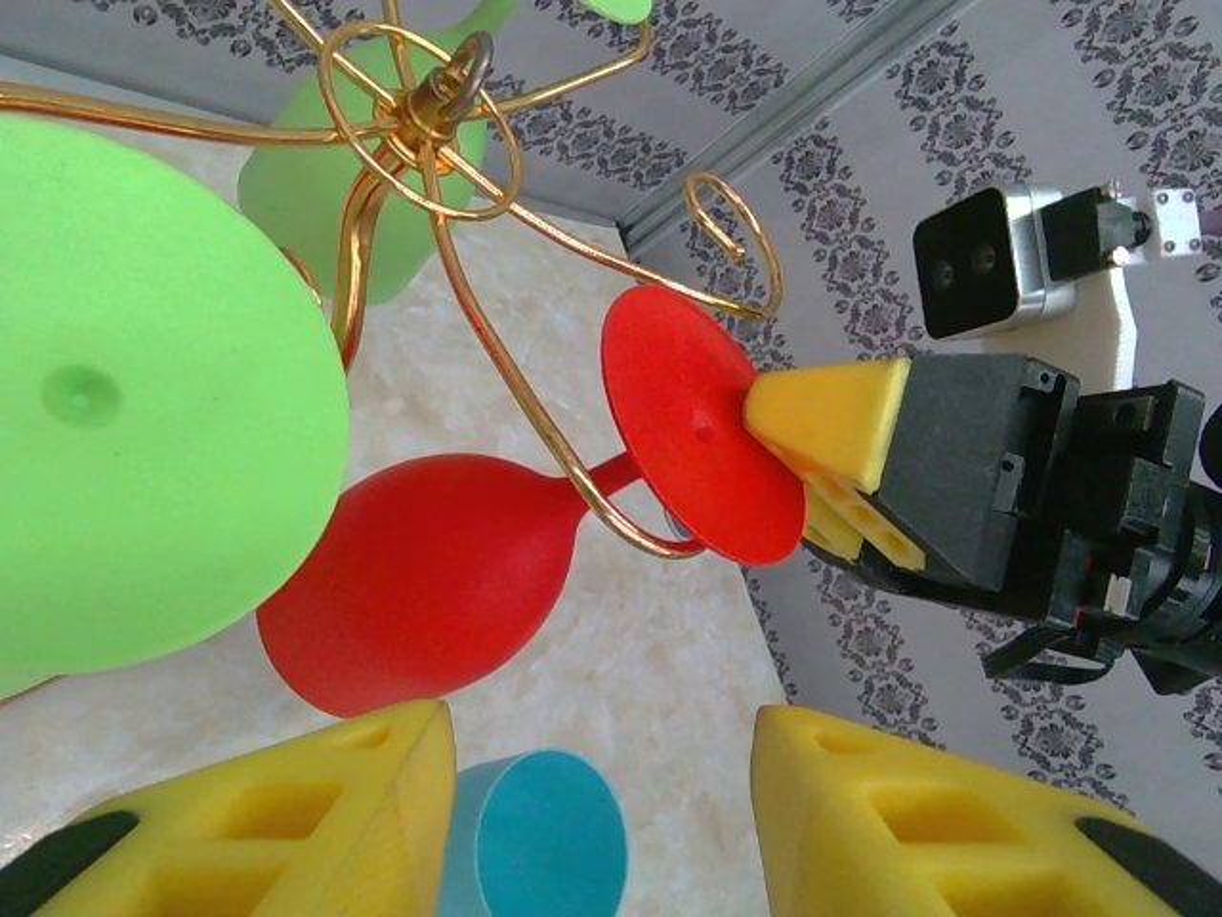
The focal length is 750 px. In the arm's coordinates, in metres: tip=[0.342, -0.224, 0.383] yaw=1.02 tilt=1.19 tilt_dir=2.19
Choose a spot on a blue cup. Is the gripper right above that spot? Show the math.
Blue cup: at (537, 849)
Spot straight below the gripper: left of the picture
Gap right in the picture: about 0.184 m
Gap up in the picture: about 0.016 m
Picture right, in the arm's axes = (cos(yaw), sin(yaw)) = (cos(1.02), sin(1.02)) = (0.523, 0.852)
Picture up, in the arm's axes = (-sin(yaw), cos(yaw)) = (-0.852, 0.523)
Move = gap right * picture right + gap up * picture up = 0.184 * (0.523, 0.852) + 0.016 * (-0.852, 0.523) = (0.083, 0.165) m
Target = tip + move = (0.342, -0.224) + (0.083, 0.165) = (0.425, -0.059) m
Distance to move = sqrt(0.083^2 + 0.165^2) = 0.185 m
Lined up (within 0.02 m)? 0.185 >= 0.02, so no
